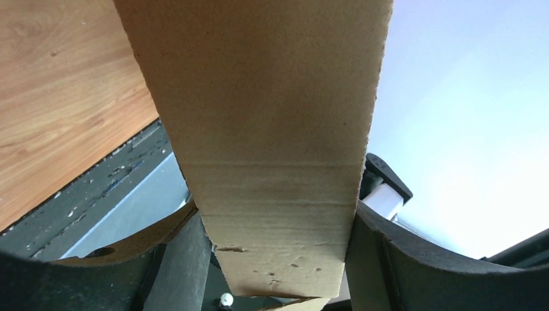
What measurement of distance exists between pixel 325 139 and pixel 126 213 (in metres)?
0.479

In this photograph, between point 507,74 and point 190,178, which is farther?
point 507,74

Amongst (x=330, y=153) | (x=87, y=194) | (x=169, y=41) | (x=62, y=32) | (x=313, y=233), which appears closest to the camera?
(x=169, y=41)

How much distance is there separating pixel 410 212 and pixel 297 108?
38.31 inches

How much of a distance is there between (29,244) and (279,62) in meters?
0.327

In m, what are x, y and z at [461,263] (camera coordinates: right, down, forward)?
(0.039, 0.023, 0.059)

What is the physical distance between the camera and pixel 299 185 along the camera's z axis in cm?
9.2

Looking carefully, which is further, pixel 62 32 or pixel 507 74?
pixel 507 74

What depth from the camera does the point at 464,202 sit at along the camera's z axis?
84.1cm

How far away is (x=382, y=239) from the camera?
0.083 metres

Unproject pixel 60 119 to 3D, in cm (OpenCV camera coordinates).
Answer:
(-16.4, -2.8, 22.4)

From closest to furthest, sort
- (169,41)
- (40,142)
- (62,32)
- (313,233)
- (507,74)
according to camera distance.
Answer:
(169,41) → (313,233) → (62,32) → (40,142) → (507,74)

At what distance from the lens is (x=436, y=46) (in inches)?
25.28

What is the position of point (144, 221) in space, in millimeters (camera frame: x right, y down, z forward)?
(-270, 137, 609)

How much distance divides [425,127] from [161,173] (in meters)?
0.650

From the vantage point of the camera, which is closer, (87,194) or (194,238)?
(194,238)

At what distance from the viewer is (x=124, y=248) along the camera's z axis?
72mm

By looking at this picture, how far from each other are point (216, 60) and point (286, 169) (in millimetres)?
38

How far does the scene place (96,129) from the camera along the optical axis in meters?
0.274

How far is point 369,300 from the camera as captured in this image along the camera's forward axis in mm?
84

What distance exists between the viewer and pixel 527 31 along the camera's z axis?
575mm

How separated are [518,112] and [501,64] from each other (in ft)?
0.417

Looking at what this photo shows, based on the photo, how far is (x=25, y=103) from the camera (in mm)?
187
